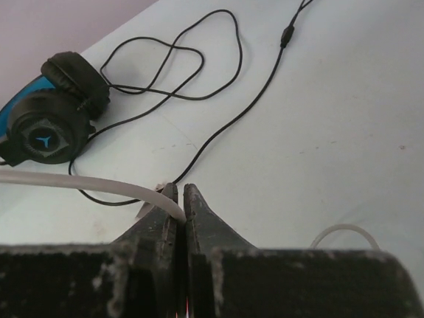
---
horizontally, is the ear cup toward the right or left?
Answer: left
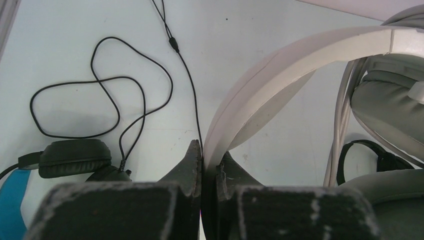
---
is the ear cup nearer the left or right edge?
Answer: left
